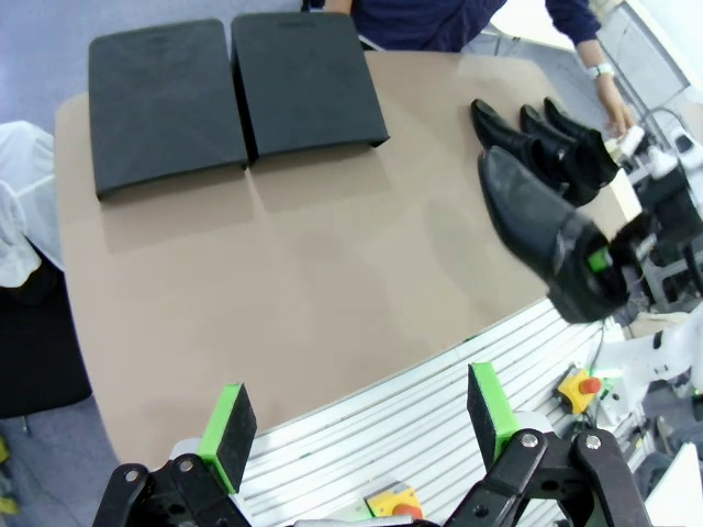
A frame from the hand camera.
is the spot at pixel (17, 314) behind the spot at pixel (358, 153) depth-wise
A. No B. Yes
B.
Compare the spot at pixel (661, 101) with the spot at pixel (331, 245): which one is closer to the camera?
A. the spot at pixel (661, 101) B. the spot at pixel (331, 245)
B.
please estimate depth for the spot at pixel (668, 93)
A. 1.55 m B. 2.18 m
B.
